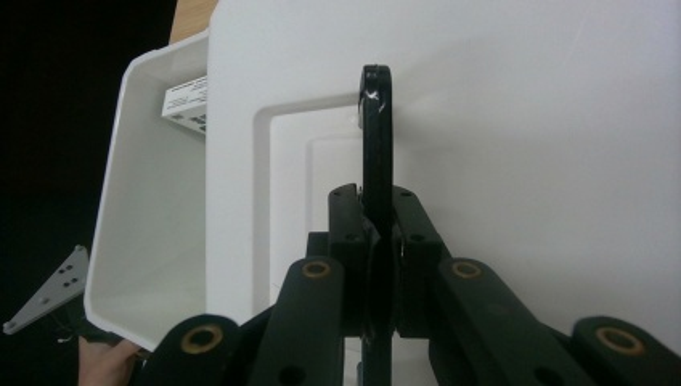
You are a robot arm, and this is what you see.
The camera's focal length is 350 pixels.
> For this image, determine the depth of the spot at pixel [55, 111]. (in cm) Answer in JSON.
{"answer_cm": 93.3}
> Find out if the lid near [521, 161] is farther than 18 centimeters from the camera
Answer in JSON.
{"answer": false}
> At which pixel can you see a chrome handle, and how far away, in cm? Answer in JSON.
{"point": null, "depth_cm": null}
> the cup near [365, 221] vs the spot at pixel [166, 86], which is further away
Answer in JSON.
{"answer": null}
